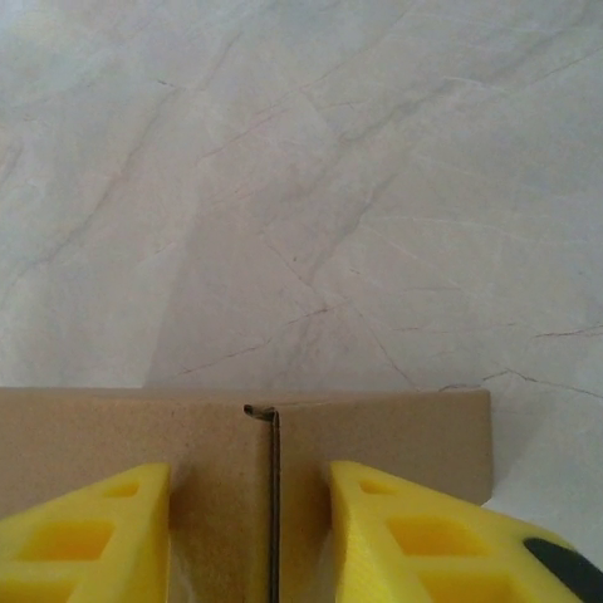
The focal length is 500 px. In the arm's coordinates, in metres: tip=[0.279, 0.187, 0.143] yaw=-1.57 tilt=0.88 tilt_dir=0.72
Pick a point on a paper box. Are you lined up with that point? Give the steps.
Paper box: at (35, 440)
Where the gripper would land if it went straight down: (249, 489)
Error right in the picture ≈ -0.066 m
Error up in the picture ≈ 0.005 m
Picture right, in the arm's axes = (cos(yaw), sin(yaw)) = (cos(-1.57), sin(-1.57)) = (0.001, -1.000)
Picture up, in the arm's axes = (-sin(yaw), cos(yaw)) = (1.000, 0.001)
Move = error right × picture right + error up × picture up = -0.066 × (0.001, -1.000) + 0.005 × (1.000, 0.001) = (0.005, 0.066) m
New position = tip + move = (0.279, 0.187) + (0.005, 0.066) = (0.284, 0.253) m
Length of the move = √(0.005² + 0.066²) = 0.066 m
Lined up (within 0.02 m)? 0.066 ≥ 0.02, so no
